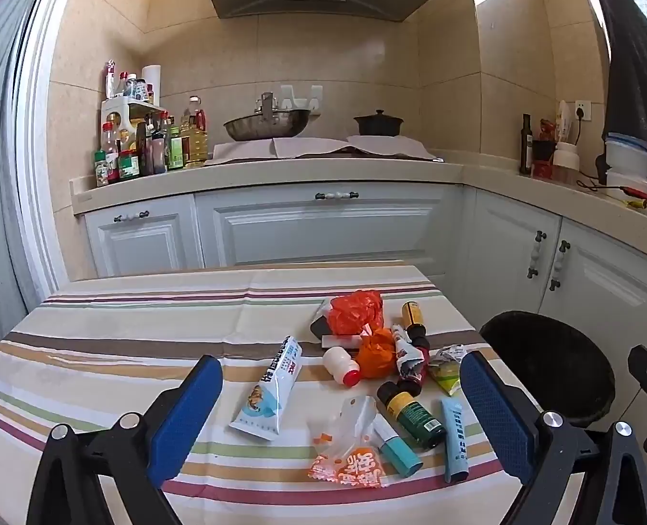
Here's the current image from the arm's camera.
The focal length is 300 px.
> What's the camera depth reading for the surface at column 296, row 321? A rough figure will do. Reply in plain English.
Depth: 36 cm.
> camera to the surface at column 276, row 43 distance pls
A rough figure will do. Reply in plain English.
I'd estimate 106 cm.
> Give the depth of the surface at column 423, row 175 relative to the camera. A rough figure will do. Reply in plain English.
Roughly 81 cm from the viewpoint.
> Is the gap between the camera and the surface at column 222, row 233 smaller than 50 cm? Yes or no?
No
